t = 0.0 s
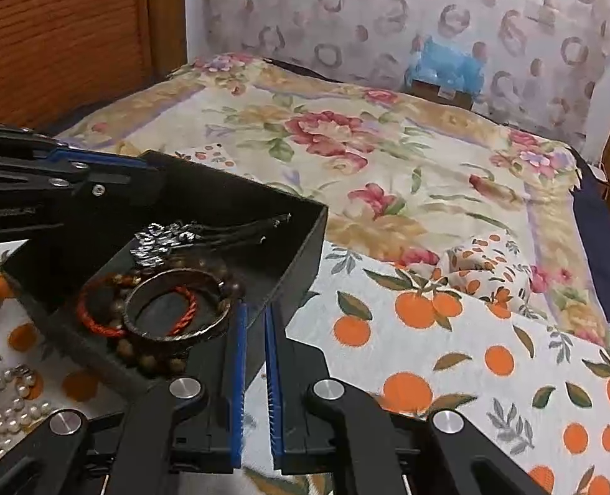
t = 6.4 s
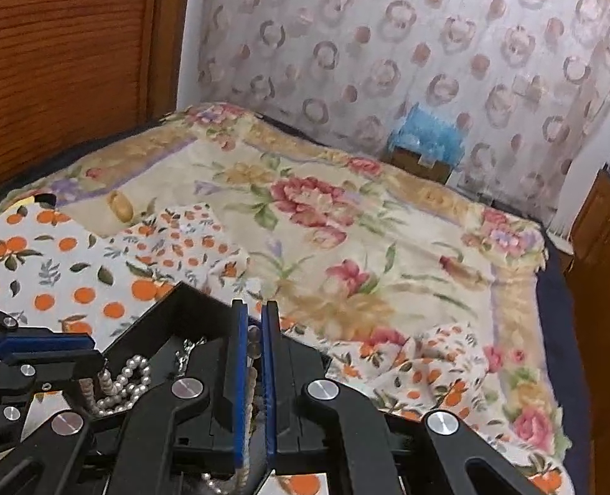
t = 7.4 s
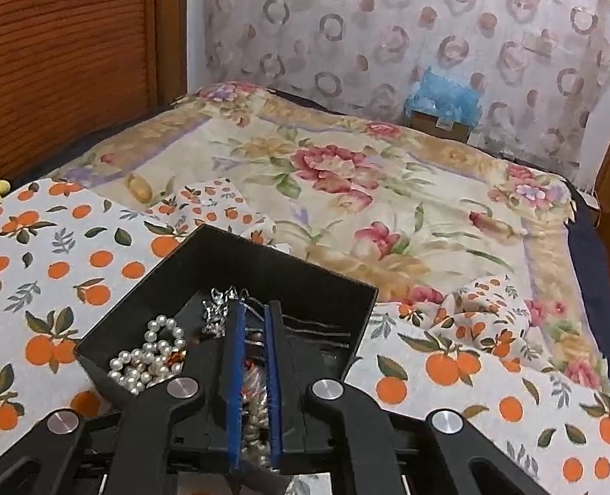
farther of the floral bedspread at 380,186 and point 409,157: Point 409,157
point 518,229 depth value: 0.92 m
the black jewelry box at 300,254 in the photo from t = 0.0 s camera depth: 0.18 m
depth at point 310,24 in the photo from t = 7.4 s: 1.78 m
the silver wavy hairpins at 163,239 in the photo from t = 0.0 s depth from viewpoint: 0.23 m
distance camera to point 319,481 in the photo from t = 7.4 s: 0.19 m
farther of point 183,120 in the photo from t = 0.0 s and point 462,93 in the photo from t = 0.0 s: Point 462,93 in the photo from t = 0.0 s
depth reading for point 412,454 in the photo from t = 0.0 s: 0.07 m
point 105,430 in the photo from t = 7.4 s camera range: 0.07 m
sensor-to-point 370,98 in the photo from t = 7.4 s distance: 1.93 m
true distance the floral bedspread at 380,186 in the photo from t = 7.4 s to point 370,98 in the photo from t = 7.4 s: 1.12 m
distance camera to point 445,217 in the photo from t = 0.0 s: 0.77 m
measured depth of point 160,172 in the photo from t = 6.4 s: 0.97 m
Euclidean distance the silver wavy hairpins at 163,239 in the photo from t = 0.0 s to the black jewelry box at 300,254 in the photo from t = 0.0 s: 0.10 m
